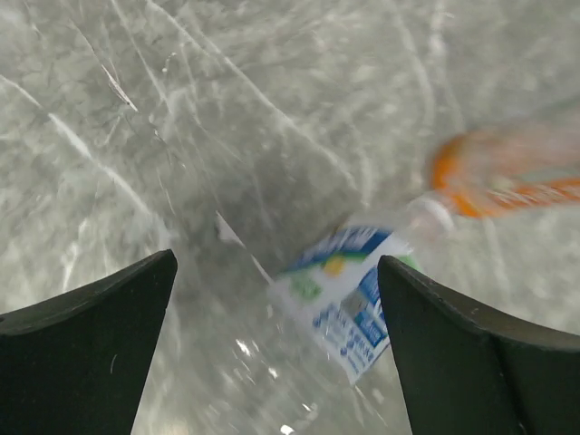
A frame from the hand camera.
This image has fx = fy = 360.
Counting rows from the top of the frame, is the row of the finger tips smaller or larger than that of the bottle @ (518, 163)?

larger

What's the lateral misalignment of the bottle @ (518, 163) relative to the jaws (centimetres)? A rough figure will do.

right: 14 centimetres

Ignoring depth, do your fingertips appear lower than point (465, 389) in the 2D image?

no

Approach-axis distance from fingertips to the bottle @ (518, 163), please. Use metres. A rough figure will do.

0.08 metres

